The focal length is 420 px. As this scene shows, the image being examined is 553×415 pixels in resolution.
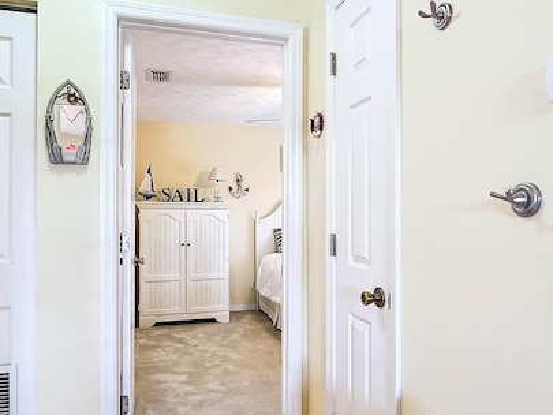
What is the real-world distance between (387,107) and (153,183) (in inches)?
159

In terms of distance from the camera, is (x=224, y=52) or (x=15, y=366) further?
(x=224, y=52)

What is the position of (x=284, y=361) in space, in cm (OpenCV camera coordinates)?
(4, 76, 205)

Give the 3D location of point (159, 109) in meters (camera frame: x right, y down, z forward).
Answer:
(-1.31, -1.08, 4.64)

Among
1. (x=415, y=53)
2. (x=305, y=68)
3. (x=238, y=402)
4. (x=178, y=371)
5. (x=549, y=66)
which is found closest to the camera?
(x=549, y=66)

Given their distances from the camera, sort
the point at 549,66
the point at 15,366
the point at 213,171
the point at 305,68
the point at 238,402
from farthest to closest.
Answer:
the point at 213,171 > the point at 238,402 > the point at 305,68 > the point at 15,366 > the point at 549,66

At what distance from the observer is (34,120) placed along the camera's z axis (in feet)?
5.77

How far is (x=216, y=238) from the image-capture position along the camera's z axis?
187 inches

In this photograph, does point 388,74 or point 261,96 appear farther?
point 261,96

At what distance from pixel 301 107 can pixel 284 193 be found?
1.40ft

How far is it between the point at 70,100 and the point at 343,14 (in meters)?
1.19

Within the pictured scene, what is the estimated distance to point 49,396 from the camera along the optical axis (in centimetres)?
172

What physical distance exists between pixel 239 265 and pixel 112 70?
380cm

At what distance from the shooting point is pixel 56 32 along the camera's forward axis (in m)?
1.76

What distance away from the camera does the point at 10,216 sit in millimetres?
1753

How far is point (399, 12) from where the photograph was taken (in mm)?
1304

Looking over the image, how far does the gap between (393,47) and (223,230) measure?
12.0 ft

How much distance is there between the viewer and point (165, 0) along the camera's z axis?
1881mm

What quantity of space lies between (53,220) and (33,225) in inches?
4.2

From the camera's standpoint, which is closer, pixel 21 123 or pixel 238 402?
pixel 21 123

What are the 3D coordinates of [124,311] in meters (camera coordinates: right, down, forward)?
(-0.70, 0.49, 1.92)

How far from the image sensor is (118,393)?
1.82 metres

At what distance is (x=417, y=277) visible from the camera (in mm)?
1203
